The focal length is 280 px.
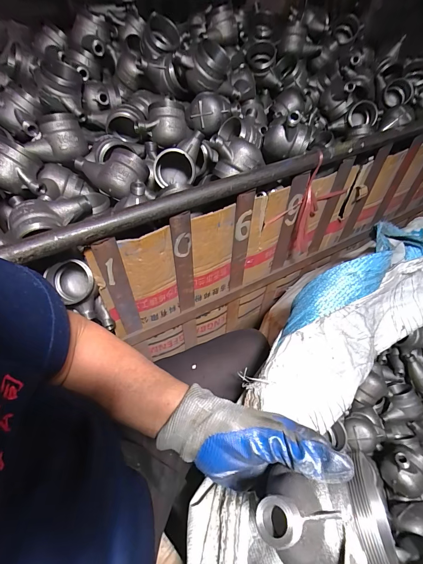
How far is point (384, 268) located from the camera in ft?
1.334

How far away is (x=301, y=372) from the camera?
0.457 metres

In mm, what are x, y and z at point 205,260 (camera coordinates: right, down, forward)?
(-14, -48, 629)

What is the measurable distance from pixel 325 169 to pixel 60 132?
0.554 metres

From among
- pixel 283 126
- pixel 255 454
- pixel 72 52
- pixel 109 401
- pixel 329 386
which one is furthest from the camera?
pixel 72 52

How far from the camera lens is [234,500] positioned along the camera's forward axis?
0.303 m

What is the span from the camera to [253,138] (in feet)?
1.963

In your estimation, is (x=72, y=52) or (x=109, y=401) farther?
(x=72, y=52)

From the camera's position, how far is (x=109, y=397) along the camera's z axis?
0.285m

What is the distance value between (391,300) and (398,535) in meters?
0.481

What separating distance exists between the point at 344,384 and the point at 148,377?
1.122ft

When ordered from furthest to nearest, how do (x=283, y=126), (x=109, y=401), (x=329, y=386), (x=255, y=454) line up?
1. (x=283, y=126)
2. (x=329, y=386)
3. (x=109, y=401)
4. (x=255, y=454)

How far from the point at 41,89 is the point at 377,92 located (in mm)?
886

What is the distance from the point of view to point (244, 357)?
51.1 cm

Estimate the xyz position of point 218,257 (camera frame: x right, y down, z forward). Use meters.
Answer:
(0.016, -0.056, 0.644)

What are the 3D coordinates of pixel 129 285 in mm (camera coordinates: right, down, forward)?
(-161, 6, 560)

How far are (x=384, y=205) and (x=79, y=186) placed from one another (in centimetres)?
84.2

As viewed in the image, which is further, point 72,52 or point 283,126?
point 72,52

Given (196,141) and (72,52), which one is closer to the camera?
(196,141)

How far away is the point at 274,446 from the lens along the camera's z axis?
229 millimetres

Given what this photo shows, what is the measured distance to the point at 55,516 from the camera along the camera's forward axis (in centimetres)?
16.2

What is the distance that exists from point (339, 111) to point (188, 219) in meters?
0.601

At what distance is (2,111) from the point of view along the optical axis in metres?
0.542
